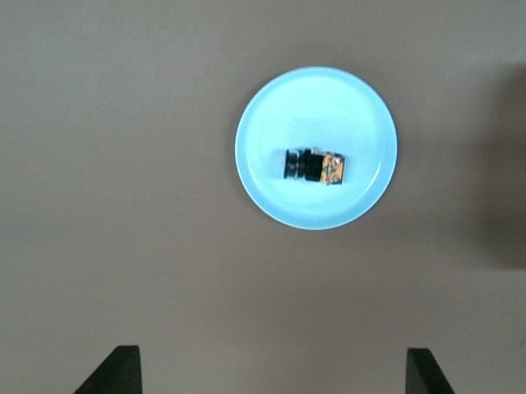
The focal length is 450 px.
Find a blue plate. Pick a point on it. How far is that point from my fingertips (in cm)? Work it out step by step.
Where the fingertips would meet: pixel (273, 372), depth ~ 16.4 cm
Blue plate: pixel (322, 109), depth ~ 52.2 cm
Forward = object depth - fingertip depth = 52.2 - 16.4 = 35.8 cm
Right of the fingertips ~ 3.5 cm
Down from the fingertips ~ -17.0 cm
Total distance = sqrt(forward**2 + right**2 + down**2) = sqrt(35.8**2 + 3.5**2 + (-17.0)**2) = 39.8 cm
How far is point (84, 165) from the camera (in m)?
0.525
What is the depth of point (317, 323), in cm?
58.6
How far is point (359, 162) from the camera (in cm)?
53.7
